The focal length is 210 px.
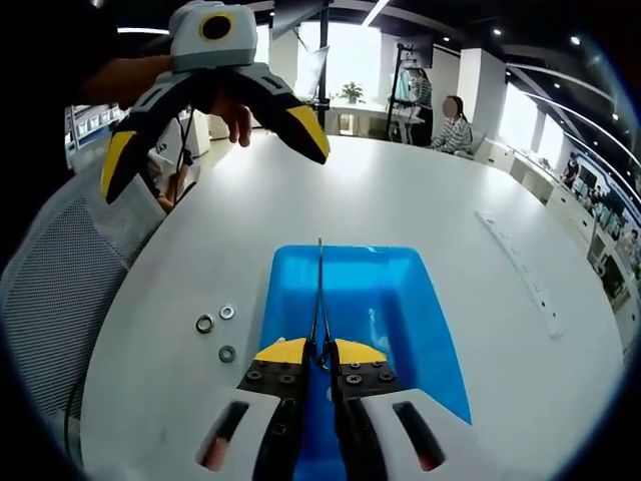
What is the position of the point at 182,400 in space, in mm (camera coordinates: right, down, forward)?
(-111, 124, 105)

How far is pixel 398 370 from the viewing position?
0.460ft

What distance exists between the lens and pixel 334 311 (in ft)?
0.599

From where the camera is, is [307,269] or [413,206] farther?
[413,206]

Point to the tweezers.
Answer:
(321, 274)

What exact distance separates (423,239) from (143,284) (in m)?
0.367

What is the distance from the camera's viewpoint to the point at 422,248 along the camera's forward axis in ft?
0.839

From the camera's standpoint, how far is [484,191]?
43.8cm

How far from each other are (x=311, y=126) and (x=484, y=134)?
8.358ft

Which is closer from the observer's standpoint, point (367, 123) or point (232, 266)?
point (232, 266)

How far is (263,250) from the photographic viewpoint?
0.240m

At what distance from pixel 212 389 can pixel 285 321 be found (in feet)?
0.292

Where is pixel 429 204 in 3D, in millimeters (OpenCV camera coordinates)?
(192, -71, 343)

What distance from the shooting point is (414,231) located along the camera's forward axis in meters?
0.280

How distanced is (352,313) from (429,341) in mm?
74

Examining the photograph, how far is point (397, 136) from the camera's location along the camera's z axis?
2.052 meters

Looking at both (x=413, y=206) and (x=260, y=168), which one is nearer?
(x=413, y=206)

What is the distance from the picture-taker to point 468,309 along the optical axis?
18.4 cm
